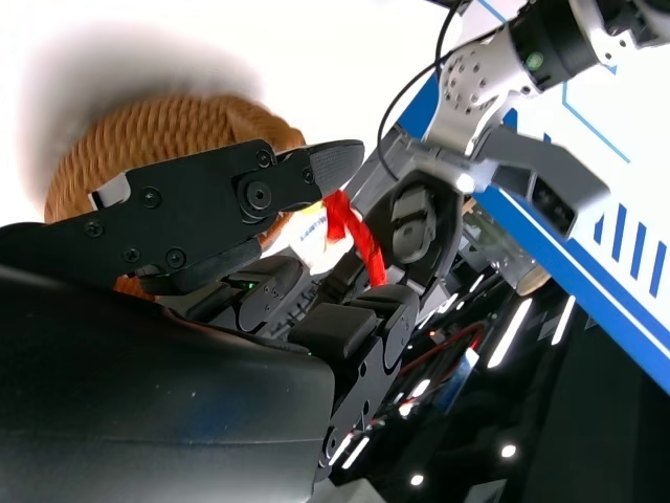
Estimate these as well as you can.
### In this picture, how far from the camera is the spot at [573, 413] (centimeters)? Digits only.
291.0

### Find the distance between the spot at [635, 260] and the camera. [centimeters] Digits only.
104.7

### Is the spot at [441, 315] set back farther from the camera than the spot at [538, 376]? (Y/N)
Y

### Of the spot at [142, 88] and the spot at [423, 20], which one is farther from the camera?
spot at [423, 20]

### From where this photo was taken, how far away is the spot at [447, 223] (centimeters)? Digits only.
36.2

